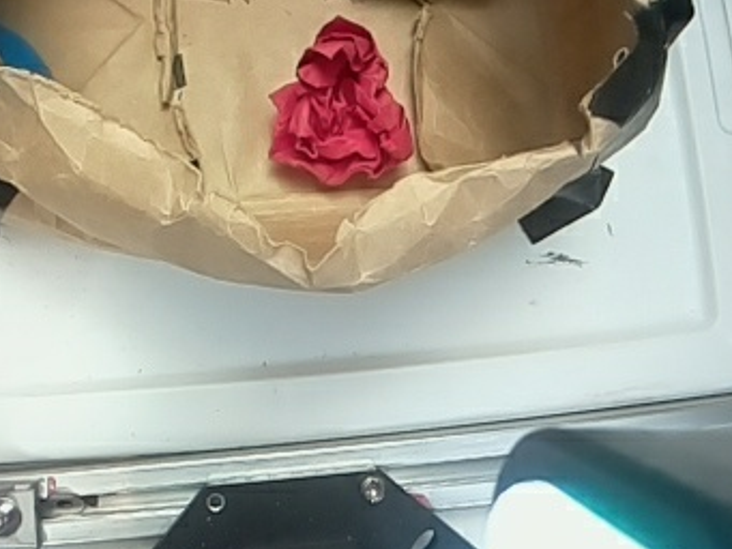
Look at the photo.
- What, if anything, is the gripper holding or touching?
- Nothing visible
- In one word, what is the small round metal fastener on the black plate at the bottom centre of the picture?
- Screw
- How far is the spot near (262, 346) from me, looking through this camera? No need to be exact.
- 28 centimeters
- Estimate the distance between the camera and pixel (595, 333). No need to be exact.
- 31 centimeters
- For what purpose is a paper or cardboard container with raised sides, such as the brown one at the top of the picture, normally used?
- Holding or carrying items
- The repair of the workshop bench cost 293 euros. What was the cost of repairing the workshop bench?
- The repair of the workshop bench cost 293 euros.
